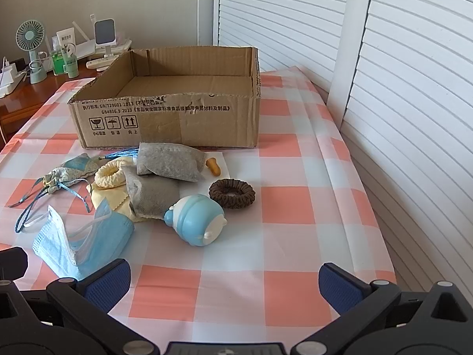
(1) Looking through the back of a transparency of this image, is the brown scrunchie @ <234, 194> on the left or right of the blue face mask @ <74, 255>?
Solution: Left.
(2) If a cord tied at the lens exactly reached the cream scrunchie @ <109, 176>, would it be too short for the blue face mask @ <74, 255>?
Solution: No.
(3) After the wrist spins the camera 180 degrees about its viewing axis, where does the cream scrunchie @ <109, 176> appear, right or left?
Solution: Right.
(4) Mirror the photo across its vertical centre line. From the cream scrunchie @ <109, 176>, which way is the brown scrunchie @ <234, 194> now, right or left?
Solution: Left.
